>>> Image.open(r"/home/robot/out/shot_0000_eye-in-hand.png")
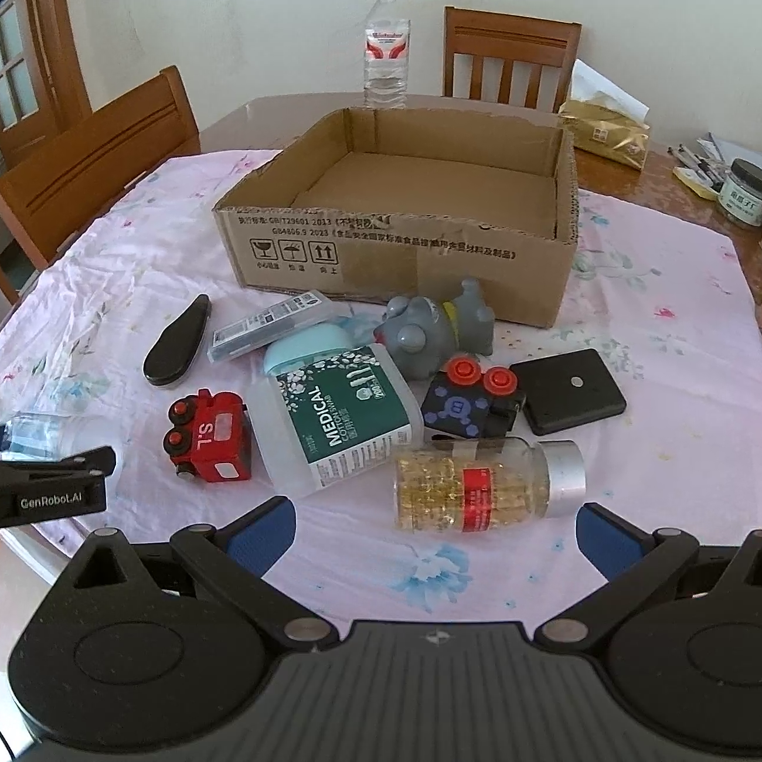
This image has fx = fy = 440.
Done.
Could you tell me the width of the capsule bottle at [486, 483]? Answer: about 0.042 metres
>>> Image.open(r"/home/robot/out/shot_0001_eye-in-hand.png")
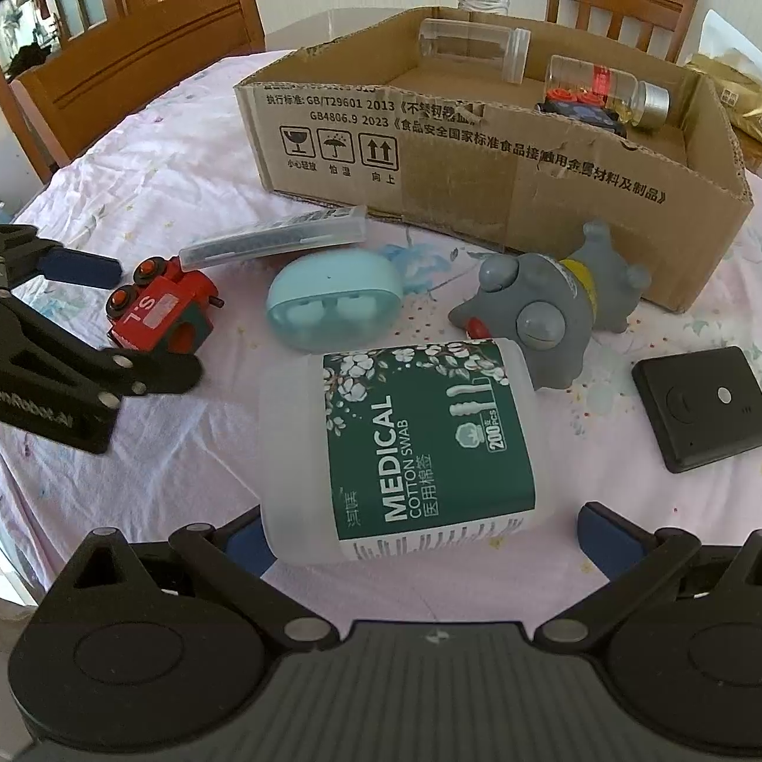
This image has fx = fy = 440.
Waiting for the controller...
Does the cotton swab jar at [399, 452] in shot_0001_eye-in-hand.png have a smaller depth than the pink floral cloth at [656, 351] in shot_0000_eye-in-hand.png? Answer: yes
